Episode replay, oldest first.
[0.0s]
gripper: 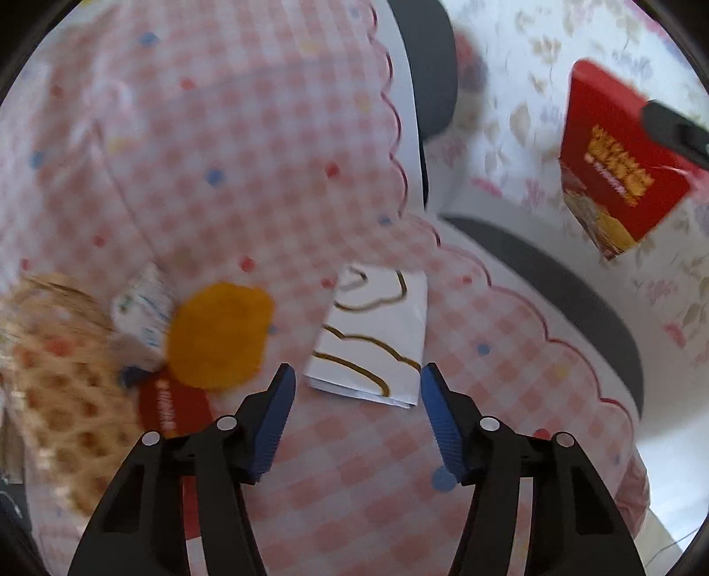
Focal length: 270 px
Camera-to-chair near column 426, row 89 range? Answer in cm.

Somewhere near 22.8 cm.

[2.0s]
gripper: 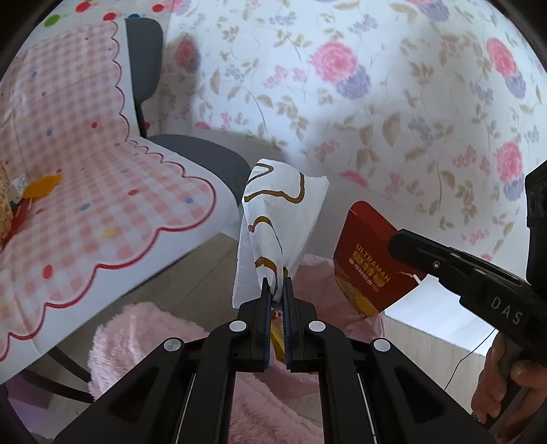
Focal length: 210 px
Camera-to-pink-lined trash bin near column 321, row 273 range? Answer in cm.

Roughly 45.6 cm.

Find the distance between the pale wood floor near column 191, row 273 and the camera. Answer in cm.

69.9 cm.

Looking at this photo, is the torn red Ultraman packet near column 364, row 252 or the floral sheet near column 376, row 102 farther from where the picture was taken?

Farther: the floral sheet

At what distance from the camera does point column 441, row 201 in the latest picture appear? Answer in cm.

Close to 40.1 cm.

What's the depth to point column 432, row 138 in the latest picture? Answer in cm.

Around 34.0 cm.

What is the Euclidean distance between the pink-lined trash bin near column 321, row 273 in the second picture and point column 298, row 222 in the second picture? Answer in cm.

approx 32.8 cm

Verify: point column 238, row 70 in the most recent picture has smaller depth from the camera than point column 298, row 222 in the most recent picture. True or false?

False

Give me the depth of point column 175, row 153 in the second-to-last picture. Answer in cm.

Point column 175, row 153 in the second-to-last picture sits about 16.2 cm away.

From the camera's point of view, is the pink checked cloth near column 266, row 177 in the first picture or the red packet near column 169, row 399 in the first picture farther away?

I think the pink checked cloth.

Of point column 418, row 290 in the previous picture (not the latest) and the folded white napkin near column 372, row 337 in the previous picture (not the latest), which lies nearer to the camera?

Pretty sure it's the folded white napkin near column 372, row 337 in the previous picture (not the latest).

